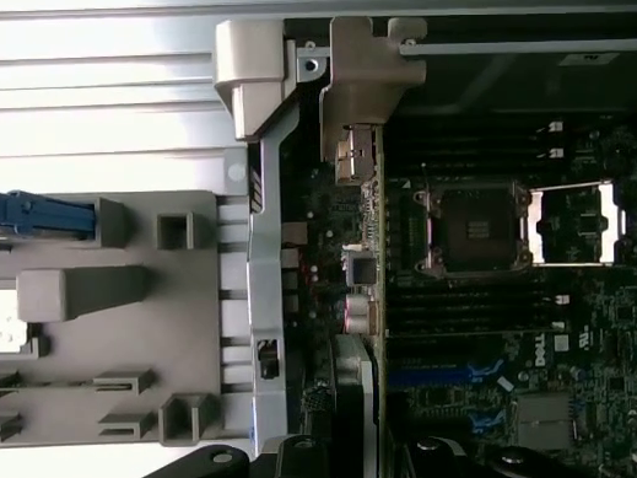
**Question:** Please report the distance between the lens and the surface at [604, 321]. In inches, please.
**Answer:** roughly 15.3 in

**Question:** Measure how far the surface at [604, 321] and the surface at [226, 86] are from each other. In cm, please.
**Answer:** roughly 34.6 cm

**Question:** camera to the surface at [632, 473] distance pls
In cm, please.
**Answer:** roughly 38.4 cm

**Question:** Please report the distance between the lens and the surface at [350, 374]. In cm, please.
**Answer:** roughly 13.9 cm

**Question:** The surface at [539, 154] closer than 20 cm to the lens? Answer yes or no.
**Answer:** no

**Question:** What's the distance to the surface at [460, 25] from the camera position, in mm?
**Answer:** roughly 243 mm

